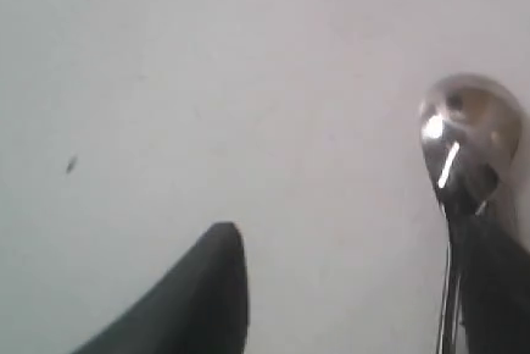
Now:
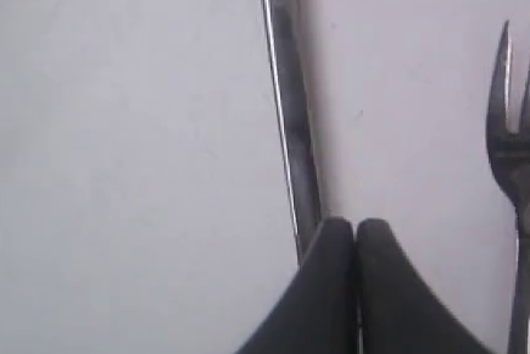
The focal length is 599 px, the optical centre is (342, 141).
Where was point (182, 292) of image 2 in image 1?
out of view
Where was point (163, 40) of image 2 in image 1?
[265, 268]
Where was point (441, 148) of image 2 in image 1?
out of view
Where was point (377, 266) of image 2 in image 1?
on the gripper
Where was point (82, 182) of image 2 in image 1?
out of view
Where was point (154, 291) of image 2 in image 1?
out of view
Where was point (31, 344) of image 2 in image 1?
out of view
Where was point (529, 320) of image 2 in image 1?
out of view
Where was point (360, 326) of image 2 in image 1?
on the gripper
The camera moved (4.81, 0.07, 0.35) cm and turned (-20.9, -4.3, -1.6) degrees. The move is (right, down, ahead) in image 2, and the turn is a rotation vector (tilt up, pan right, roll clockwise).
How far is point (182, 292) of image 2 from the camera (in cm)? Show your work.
Same point in image 1: out of view, so can't triangulate
Estimated depth ≈ 20.7 cm
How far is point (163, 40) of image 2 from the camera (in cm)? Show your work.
Same point in image 1: (265, 268)
Lens distortion: small
With the camera's turn undone = (265, 268) rotated by (20.9, 4.3, 1.6) degrees = (311, 45)
Shift in x = 311 − 163 = 148 px
Pixels from centre = 311 − 342 = -31 px
Depth = (focal length × move right − pixels from centre × move ahead) / shift = (599 × 4.81 − (-31) × 0.35) / 148 = (2881.19 − (-10.85)) / 148 = 2892.04 / 148 = 19.5 cm
